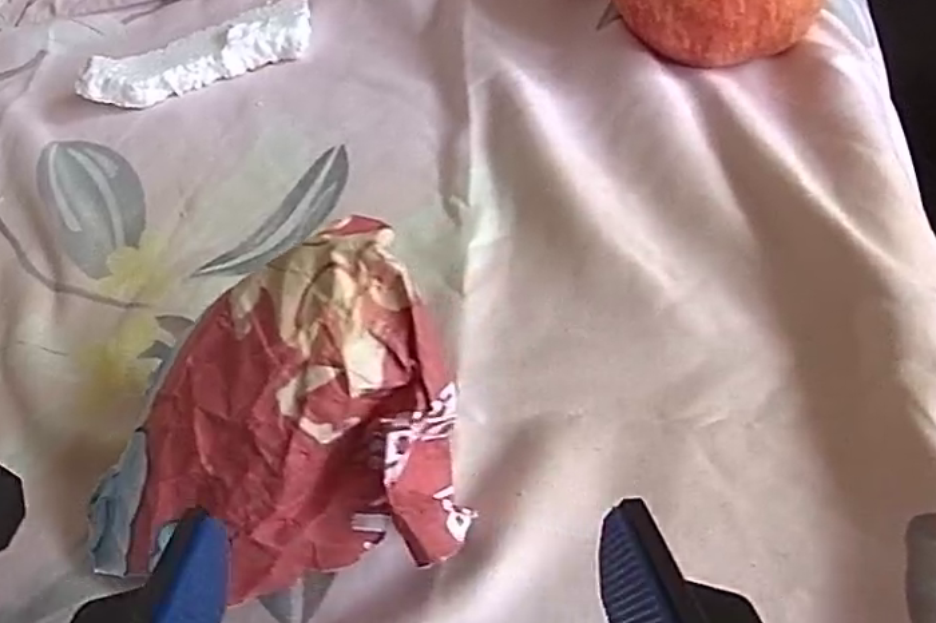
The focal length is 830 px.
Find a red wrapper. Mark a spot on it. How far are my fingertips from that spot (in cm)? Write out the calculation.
Where the fingertips would meet: pixel (419, 534), depth ~ 12.9 cm
Red wrapper: pixel (301, 415), depth ~ 15.2 cm
Forward = object depth - fingertip depth = 15.2 - 12.9 = 2.3 cm
Right of the fingertips ~ -2.2 cm
Down from the fingertips ~ -1.6 cm
Straight-line distance = sqrt(forward**2 + right**2 + down**2) = sqrt(2.3**2 + (-2.2)**2 + (-1.6)**2) = 3.6 cm
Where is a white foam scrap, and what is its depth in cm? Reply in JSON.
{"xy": [272, 34], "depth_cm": 30.3}
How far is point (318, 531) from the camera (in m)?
0.159
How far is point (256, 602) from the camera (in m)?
0.173
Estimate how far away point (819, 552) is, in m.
0.152
